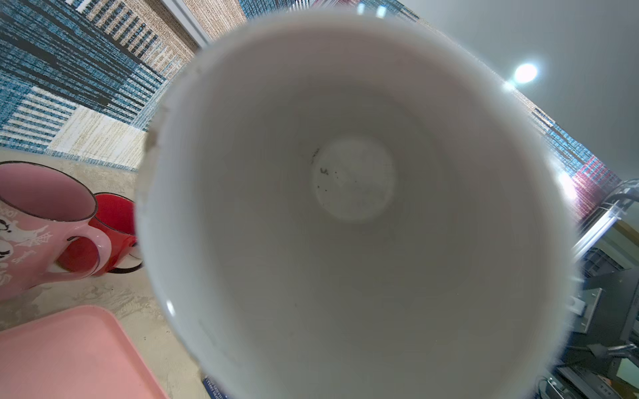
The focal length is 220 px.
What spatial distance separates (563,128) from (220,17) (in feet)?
3.192

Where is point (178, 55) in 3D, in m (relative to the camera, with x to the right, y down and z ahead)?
(-0.309, -0.311, 0.542)

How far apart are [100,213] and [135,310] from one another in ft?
0.503

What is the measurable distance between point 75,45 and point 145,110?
0.183 metres

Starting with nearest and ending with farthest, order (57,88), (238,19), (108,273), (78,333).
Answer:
1. (78,333)
2. (108,273)
3. (57,88)
4. (238,19)

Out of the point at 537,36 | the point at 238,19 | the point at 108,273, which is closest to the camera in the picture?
the point at 108,273

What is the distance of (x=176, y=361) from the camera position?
13.19 inches

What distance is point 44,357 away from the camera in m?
0.233

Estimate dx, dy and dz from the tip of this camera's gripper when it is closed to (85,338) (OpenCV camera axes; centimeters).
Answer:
(-26.7, 11.5, 17.7)

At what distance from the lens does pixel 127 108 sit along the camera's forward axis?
53.3cm

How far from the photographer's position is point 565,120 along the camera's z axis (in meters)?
0.632

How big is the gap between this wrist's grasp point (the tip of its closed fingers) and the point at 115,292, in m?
0.392

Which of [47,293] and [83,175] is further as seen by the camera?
[83,175]

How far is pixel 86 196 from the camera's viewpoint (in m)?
0.279

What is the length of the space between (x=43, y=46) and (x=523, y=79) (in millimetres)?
1107

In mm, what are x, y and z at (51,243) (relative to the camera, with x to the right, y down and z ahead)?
(-268, 51, 234)

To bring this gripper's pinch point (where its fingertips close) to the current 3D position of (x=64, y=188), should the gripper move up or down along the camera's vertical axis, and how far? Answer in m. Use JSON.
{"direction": "up", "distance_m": 0.055}

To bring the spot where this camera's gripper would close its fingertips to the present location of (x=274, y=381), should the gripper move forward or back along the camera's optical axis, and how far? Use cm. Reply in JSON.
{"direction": "back", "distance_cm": 3.5}

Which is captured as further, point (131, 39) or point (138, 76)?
point (138, 76)

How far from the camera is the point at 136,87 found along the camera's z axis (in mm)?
516

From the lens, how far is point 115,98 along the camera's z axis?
49.8 cm

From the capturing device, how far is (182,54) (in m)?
0.547

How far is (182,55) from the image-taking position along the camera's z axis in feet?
1.800

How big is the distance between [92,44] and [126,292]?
1.383 feet

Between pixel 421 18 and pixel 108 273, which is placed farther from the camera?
pixel 421 18

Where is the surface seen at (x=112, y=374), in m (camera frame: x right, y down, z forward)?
(-0.230, 0.203, 0.265)

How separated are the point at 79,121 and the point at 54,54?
0.438ft
